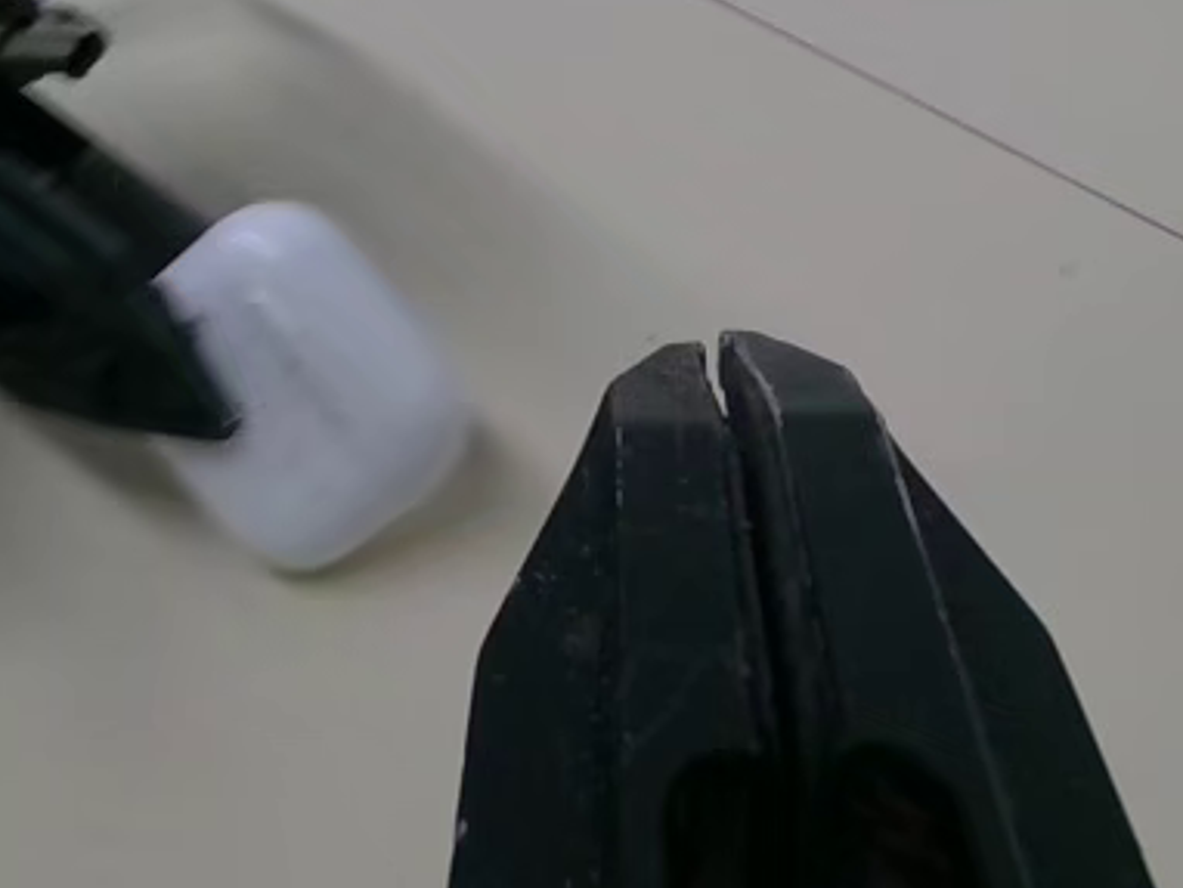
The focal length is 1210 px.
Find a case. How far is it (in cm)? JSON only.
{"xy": [311, 388], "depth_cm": 18.6}
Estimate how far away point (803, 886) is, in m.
0.062
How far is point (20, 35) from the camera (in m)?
0.204
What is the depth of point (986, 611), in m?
0.067
